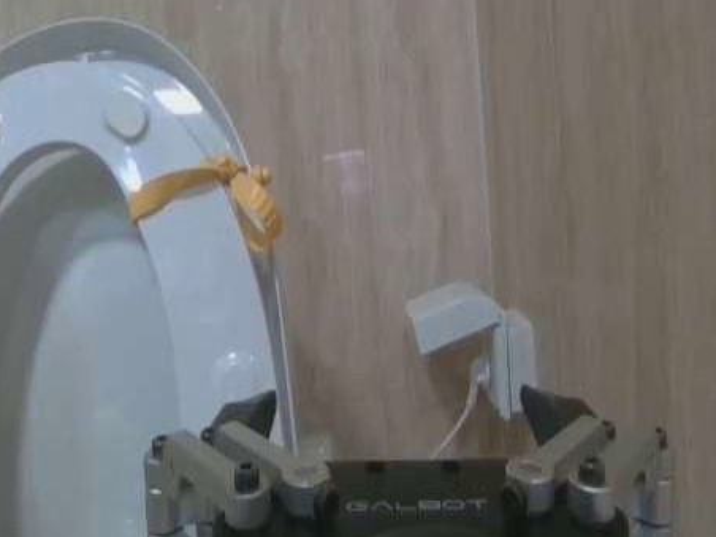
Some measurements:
Question: From where this photo was taken, how far away is the spot at pixel (243,349)? Round it. Say it as you would aloud.
Answer: thirty-nine centimetres

Question: Looking at this photo, would you say the spot at pixel (436,257) is nearer to the camera than the spot at pixel (658,38)?
Answer: no

Question: What distance is the spot at pixel (68,436) from the camera at? Round it. Say it as you would aloud.
Answer: forty-nine centimetres

Question: Is the spot at pixel (260,251) more distant from the camera than 20 centimetres?
Answer: yes

Question: how far away is the spot at pixel (200,252) from the camera in this shot
Round it. Say it as you would aloud.
Answer: forty-two centimetres

Question: I want to know how far the spot at pixel (379,404) is from the camera. Round it. Say it as you would aloud.
Answer: seventy-four centimetres

